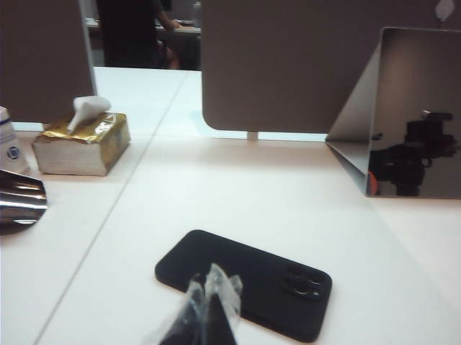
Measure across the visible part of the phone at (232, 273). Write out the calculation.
Real size ~ 16.1 cm
Opposite edges: (172, 249), (325, 312)
Apparent size = sqrt((325 - 172)**2 + (312 - 249)**2) = 165 px
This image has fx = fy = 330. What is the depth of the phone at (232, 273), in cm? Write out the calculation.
Depth = focal length * real size / apparent size = 330 * 16.1 / 165 = 32.2 cm
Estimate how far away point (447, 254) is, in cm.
37.2
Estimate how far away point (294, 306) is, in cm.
28.7
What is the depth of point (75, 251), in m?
0.351
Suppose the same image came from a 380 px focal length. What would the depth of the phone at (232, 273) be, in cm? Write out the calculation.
Depth = focal length * real size / apparent size = 380 * 16.1 / 165 = 37.1 cm
